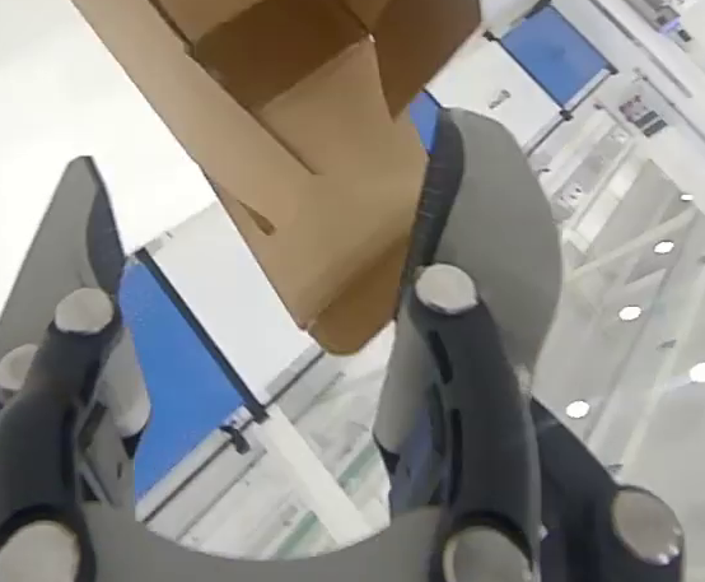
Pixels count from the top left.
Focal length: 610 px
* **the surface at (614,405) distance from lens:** 18 feet
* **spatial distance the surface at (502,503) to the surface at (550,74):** 19 feet
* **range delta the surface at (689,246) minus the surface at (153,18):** 18 feet
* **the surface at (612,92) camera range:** 17 feet
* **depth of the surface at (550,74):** 17 feet
